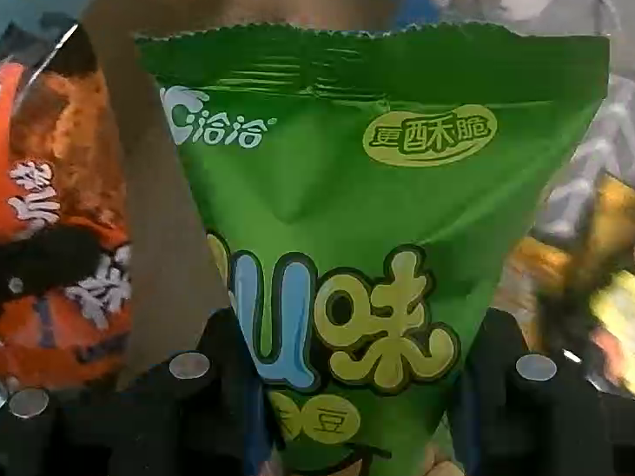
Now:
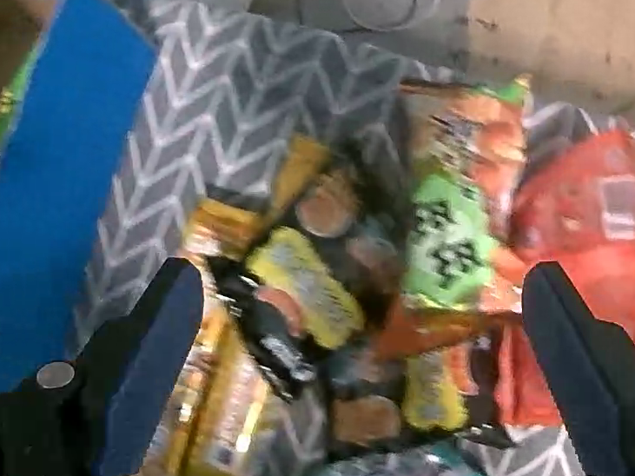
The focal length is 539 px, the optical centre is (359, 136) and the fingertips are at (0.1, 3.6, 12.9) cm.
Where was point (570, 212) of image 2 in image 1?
out of view
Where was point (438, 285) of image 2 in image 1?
out of view
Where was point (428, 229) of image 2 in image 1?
out of view
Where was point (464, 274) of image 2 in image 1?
out of view
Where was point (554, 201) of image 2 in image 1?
out of view
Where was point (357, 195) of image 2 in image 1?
out of view
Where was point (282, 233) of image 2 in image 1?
[622, 277]
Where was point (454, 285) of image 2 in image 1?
out of view
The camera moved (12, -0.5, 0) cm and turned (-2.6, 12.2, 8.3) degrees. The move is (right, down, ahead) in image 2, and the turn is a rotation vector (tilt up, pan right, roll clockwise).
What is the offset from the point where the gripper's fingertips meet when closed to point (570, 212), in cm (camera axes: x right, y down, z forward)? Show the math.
Same point in image 1: out of view, so can't triangulate
Estimated depth ≈ 24.6 cm
Right of the camera ≈ 10.3 cm
Down from the camera ≈ 3.7 cm
Offset = (right, down, depth) − fingertips = (10.3, 3.7, 24.6) − (0.1, 3.6, 12.9) = (10.2, 0.1, 11.7) cm
If I closed now, would that point be between the fingertips? no
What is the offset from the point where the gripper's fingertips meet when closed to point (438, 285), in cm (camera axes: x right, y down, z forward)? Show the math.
Same point in image 1: out of view, so can't triangulate
Estimated depth ≈ 23.5 cm
Right of the camera ≈ 3.6 cm
Down from the camera ≈ 6.7 cm
Offset = (right, down, depth) − fingertips = (3.6, 6.7, 23.5) − (0.1, 3.6, 12.9) = (3.5, 3.1, 10.6) cm
If I closed now, would that point be between the fingertips? no
